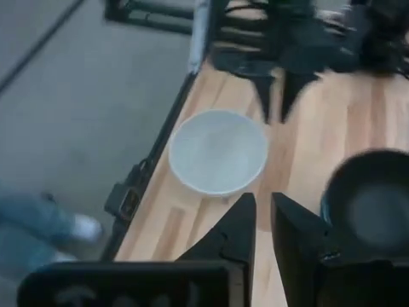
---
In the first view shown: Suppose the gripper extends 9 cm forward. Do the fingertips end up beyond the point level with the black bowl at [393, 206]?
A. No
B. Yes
A
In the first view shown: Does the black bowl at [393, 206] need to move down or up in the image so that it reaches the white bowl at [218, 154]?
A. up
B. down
A
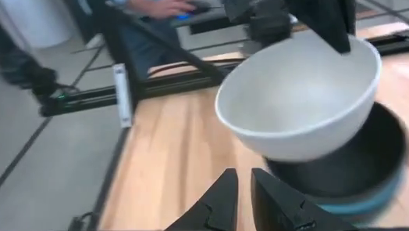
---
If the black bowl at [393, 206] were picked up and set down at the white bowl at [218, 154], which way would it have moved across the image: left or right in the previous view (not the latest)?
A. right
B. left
B
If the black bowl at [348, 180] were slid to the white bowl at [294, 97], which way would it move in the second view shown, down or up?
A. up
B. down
A
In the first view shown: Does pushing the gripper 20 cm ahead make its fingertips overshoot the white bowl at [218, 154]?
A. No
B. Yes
A
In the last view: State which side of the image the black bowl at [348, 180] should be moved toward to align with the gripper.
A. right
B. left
B
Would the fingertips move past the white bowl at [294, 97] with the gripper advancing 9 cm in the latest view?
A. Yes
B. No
B
